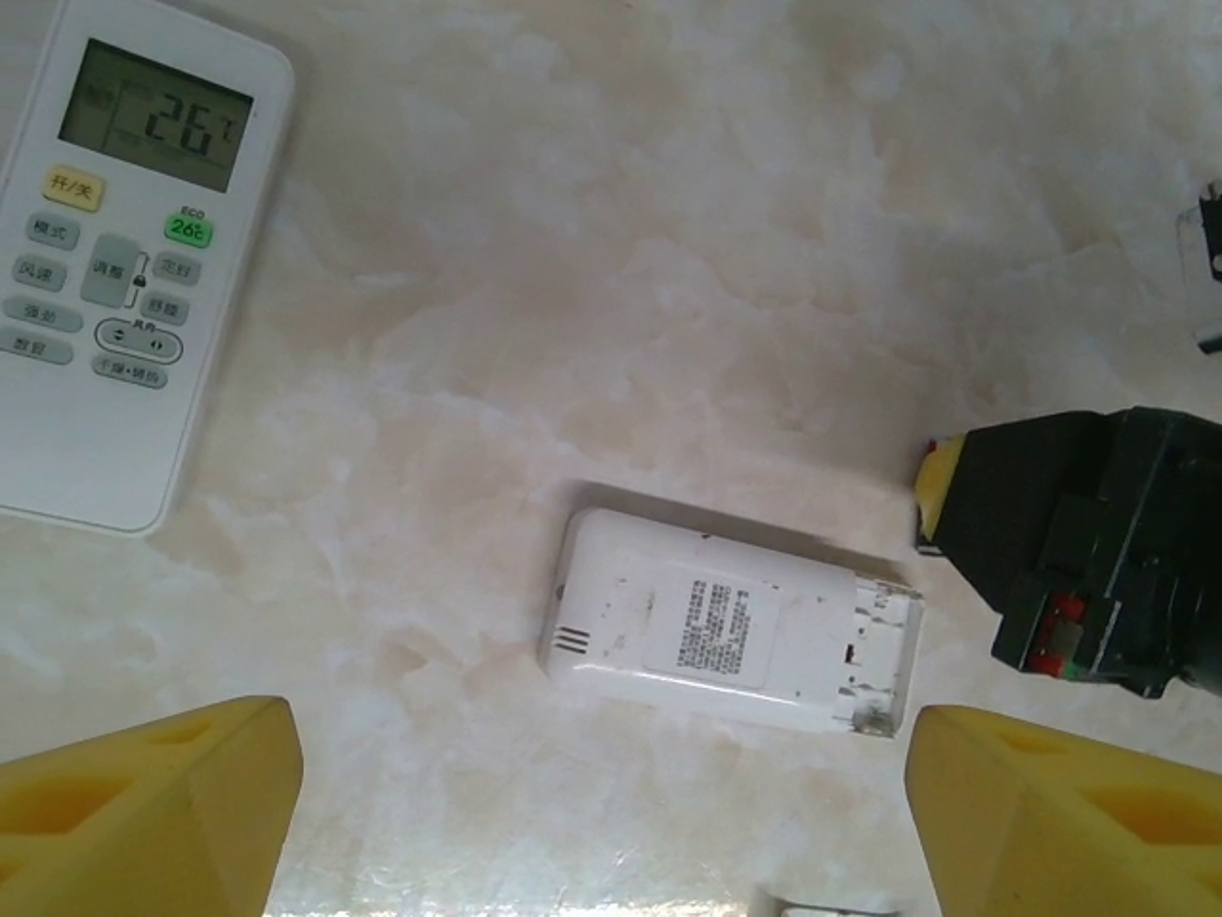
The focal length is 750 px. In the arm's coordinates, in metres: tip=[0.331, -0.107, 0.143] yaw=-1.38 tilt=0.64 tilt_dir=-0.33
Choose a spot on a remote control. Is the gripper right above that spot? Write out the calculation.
Remote control: pixel (736, 621)
Going straight down, the gripper lands at: (444, 619)
Error right in the picture ≈ 0.083 m
Error up in the picture ≈ -0.001 m
Picture right, in the arm's axes = (cos(yaw), sin(yaw)) = (cos(-1.38), sin(-1.38)) = (0.190, -0.982)
Picture up, in the arm's axes = (-sin(yaw), cos(yaw)) = (0.982, 0.190)
Move = error right · picture right + error up · picture up = 0.083 · (0.190, -0.982) + (-0.001) · (0.982, 0.190) = (0.015, -0.082) m
New position = tip + move = (0.331, -0.107) + (0.015, -0.082) = (0.346, -0.189) m
Length of the move = √(0.015² + (-0.082)²) = 0.083 m
Lined up (within 0.02 m)? 0.083 ≥ 0.02, so no
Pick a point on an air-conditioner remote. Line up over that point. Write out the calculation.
Air-conditioner remote: pixel (134, 249)
Going straight down, the gripper lands at: (444, 619)
Error right in the picture ≈ -0.080 m
Error up in the picture ≈ 0.093 m
Picture right, in the arm's axes = (cos(yaw), sin(yaw)) = (cos(-1.38), sin(-1.38)) = (0.190, -0.982)
Picture up, in the arm's axes = (-sin(yaw), cos(yaw)) = (0.982, 0.190)
Move = error right · picture right + error up · picture up = -0.080 · (0.190, -0.982) + 0.093 · (0.982, 0.190) = (0.076, 0.096) m
New position = tip + move = (0.331, -0.107) + (0.076, 0.096) = (0.407, -0.011) m
Length of the move = √(0.076² + 0.096²) = 0.122 m
Lined up to begin with (within 0.02 m)? 0.122 ≥ 0.02, so no
